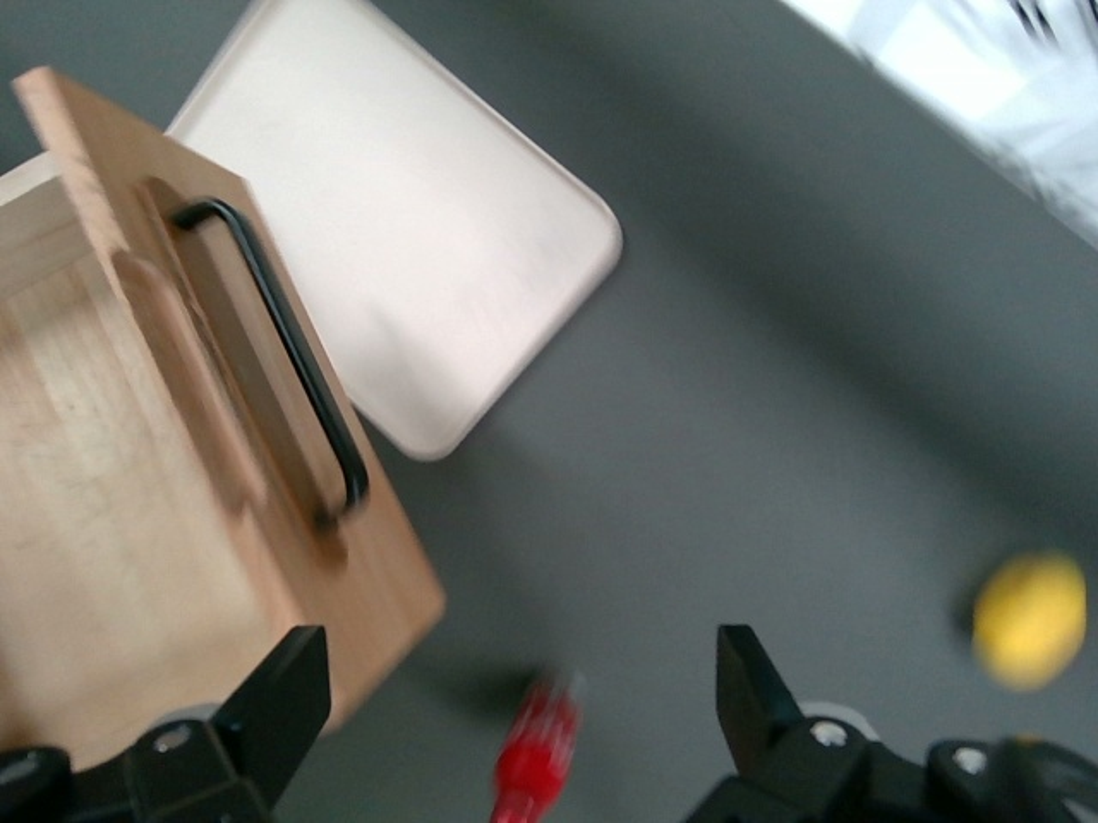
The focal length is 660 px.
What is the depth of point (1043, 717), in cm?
52.4
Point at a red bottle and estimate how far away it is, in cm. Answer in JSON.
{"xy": [536, 758], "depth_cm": 46.0}
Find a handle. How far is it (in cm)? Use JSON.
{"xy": [193, 215], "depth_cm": 27.2}
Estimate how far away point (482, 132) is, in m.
0.56
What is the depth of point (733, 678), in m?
0.12
